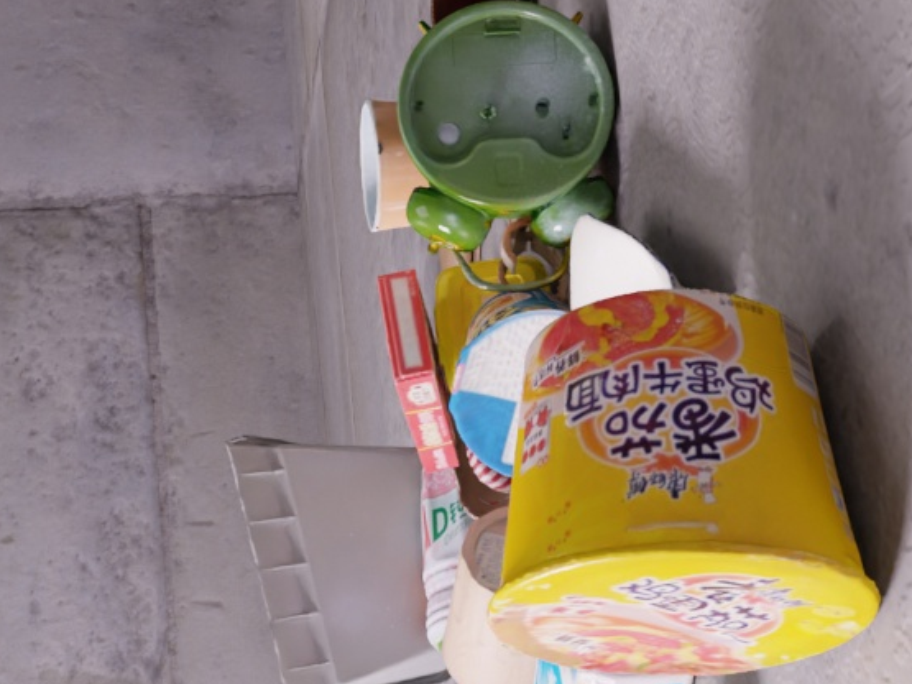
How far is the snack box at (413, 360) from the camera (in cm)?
96.6
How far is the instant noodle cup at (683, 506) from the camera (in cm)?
56.0
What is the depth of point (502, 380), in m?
0.814
